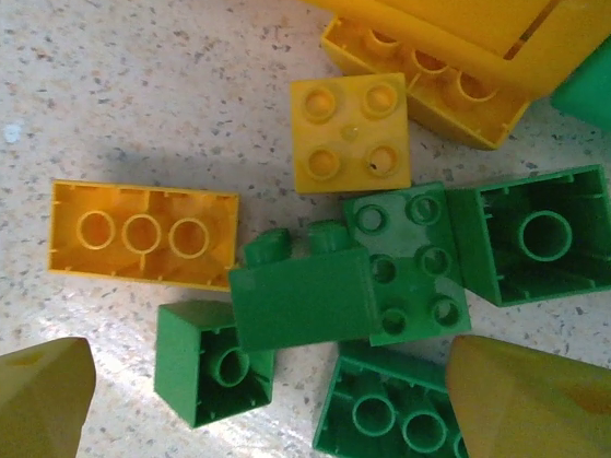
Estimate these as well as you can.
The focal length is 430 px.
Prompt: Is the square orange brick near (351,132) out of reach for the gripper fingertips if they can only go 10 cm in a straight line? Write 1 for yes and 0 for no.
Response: 0

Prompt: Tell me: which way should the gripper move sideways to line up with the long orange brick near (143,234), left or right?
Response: left

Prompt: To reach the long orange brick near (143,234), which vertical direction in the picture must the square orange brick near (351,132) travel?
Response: down

